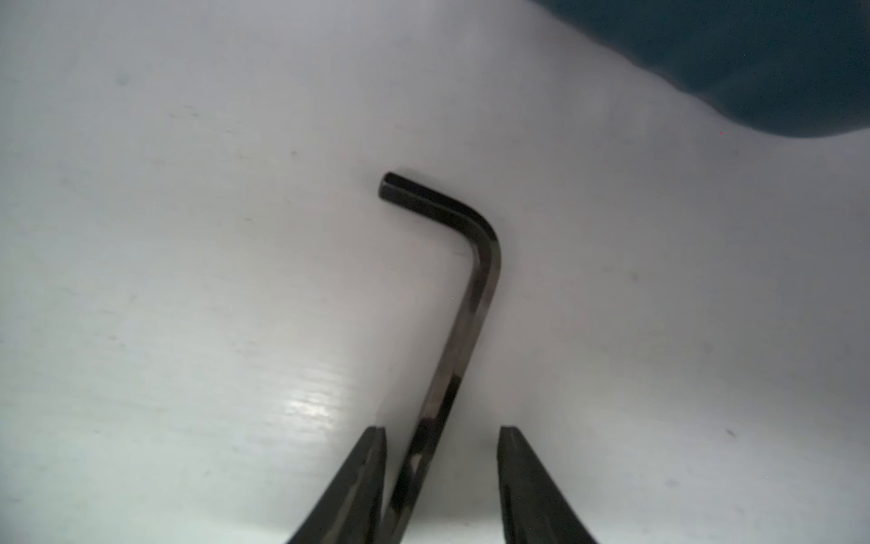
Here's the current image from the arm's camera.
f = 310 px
(1) How far apart sideways are the gripper tips and the shaft @ x=470, y=306, and in what direction?
Solution: 0.4 in right.
(2) From the hand camera, give the shaft @ x=470, y=306's vertical offset from the gripper centerline.
Solution: 1.4 in up.
(3) Could you estimate how far the shaft @ x=470, y=306 is from the camera?
Solution: About 3.7 in.
